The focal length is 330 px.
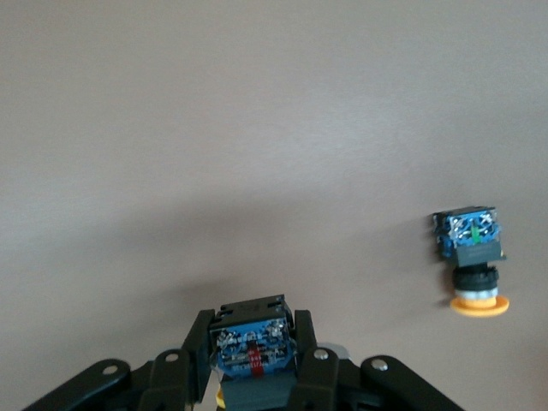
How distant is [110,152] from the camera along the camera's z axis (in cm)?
25.4

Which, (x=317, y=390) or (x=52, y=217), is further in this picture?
(x=52, y=217)

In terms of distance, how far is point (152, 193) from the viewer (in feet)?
0.843

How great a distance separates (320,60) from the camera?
0.247m

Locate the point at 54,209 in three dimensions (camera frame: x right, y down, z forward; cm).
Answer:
(-17.4, 0.2, 25.8)

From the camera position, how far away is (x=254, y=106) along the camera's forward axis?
251 mm

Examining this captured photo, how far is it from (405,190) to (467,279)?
0.078 meters

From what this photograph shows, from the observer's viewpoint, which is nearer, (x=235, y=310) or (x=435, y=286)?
(x=235, y=310)

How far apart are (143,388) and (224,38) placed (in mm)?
231

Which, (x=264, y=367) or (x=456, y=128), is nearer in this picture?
(x=264, y=367)

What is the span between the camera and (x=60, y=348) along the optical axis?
26.8cm

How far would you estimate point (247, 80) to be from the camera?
24.9cm

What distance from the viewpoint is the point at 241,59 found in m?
0.247

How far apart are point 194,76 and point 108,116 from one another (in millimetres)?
73

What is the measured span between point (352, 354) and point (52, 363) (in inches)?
9.65

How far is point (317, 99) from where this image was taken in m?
0.250

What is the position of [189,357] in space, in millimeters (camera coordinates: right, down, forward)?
(-31, 54, 118)

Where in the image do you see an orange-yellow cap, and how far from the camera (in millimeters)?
(480, 306), 236 millimeters
